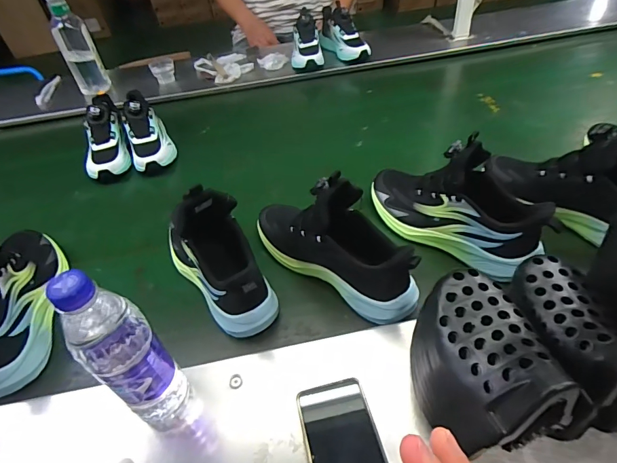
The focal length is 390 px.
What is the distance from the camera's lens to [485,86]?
38.01 inches

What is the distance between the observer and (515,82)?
96.1 cm

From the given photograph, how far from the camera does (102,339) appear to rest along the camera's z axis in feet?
1.135

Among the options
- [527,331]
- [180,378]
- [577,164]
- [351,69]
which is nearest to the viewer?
[527,331]

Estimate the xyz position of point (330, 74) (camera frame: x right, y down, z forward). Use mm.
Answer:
(62, -431, 1082)

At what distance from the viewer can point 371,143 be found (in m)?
0.831

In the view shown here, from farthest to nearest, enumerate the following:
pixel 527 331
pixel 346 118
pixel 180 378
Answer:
pixel 346 118 > pixel 180 378 > pixel 527 331

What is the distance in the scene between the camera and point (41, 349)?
515 millimetres

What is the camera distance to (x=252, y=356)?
53.8 centimetres

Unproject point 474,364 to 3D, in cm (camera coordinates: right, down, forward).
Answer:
(14.7, 11.8, 34.9)

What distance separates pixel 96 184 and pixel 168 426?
54.2 centimetres

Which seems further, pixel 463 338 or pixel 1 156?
pixel 1 156

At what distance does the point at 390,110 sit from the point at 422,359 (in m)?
0.701

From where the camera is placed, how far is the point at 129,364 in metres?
0.357

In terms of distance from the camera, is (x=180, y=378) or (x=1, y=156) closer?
(x=180, y=378)

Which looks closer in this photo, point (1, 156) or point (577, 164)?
point (577, 164)

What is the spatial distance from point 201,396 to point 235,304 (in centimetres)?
11.5

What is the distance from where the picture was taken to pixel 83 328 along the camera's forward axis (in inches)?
13.20

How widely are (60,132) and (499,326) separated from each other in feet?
4.252

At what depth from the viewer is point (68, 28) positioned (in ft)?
3.219

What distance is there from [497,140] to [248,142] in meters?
0.532

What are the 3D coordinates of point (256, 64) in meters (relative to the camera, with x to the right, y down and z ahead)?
(-0.143, -0.464, 1.098)

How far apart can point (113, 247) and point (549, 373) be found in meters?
0.639
